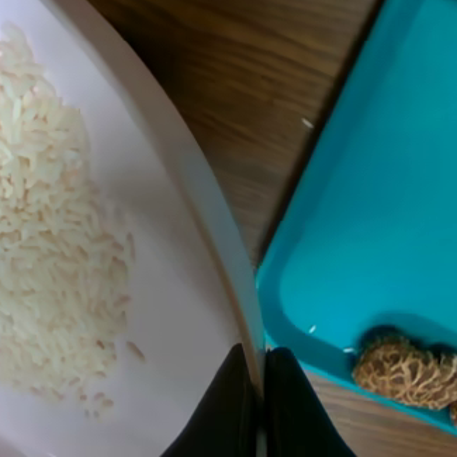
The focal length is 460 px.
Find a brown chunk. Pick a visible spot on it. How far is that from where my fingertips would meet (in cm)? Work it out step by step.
Where the fingertips would meet: pixel (257, 366), depth ≈ 9.5 cm
Brown chunk: pixel (412, 370), depth ≈ 25.5 cm
Forward = object depth − fingertip depth = 25.5 − 9.5 = 16.0 cm
Right of the fingertips ≈ 8.6 cm
Down from the fingertips ≈ 5.9 cm
Straight-line distance = √(forward² + right² + down²) = √(16.0² + 8.6² + 5.9²) = 19.1 cm
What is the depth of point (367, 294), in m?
0.269
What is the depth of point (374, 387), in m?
0.262
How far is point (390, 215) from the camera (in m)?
0.249
